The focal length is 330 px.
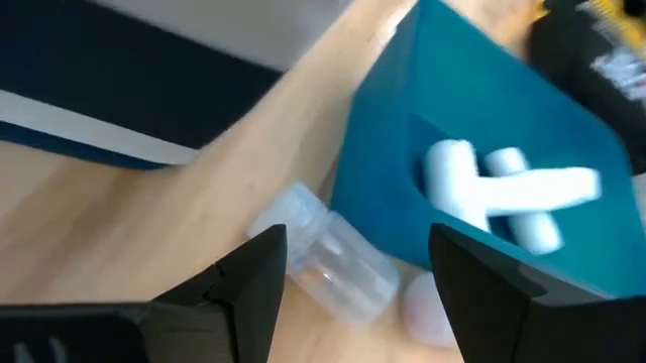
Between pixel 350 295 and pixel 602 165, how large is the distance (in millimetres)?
193

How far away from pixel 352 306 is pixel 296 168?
0.073 m

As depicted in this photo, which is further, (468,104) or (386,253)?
(468,104)

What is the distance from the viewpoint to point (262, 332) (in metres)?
0.081

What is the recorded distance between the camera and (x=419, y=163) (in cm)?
21.5

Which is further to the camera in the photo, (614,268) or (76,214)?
(614,268)

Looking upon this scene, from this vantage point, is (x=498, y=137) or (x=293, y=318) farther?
(x=498, y=137)

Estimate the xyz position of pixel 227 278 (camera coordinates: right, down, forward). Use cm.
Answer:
(-2.0, 2.0, 6.8)

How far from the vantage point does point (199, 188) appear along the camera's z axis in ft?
0.471

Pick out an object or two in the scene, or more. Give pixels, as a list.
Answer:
- clear packet (328, 252)

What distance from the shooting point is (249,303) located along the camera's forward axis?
0.231 feet

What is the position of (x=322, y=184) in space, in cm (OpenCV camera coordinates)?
(-0.2, 0.0, 17.5)

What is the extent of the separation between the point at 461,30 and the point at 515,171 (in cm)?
10.0

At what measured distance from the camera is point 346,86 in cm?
21.0

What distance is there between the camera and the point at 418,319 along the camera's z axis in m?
0.165

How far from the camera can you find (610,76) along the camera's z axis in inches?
11.93

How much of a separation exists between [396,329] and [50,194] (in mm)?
159

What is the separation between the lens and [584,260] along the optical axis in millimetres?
205
